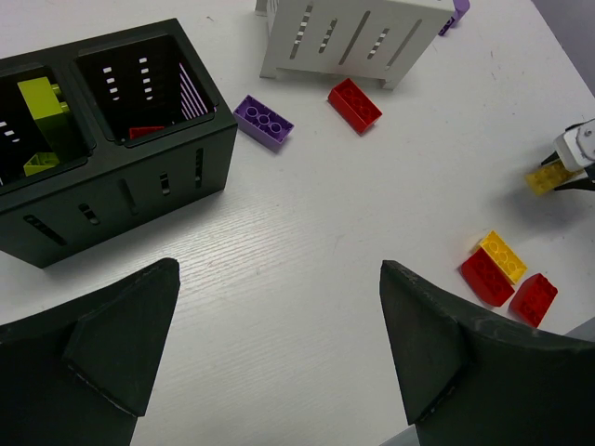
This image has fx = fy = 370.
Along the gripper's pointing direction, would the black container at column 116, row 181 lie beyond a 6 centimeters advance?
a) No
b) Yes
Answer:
b) Yes
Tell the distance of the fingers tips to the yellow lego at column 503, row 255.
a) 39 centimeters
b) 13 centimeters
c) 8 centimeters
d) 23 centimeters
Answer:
a) 39 centimeters
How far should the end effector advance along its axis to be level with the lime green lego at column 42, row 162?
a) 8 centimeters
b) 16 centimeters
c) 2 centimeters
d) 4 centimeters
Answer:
b) 16 centimeters
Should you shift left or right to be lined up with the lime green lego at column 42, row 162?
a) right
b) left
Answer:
b) left
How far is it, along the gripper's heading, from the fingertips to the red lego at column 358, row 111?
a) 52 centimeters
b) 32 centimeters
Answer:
b) 32 centimeters
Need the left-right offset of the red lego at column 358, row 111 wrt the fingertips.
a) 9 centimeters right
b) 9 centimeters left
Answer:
a) 9 centimeters right
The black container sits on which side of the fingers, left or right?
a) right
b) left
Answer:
b) left
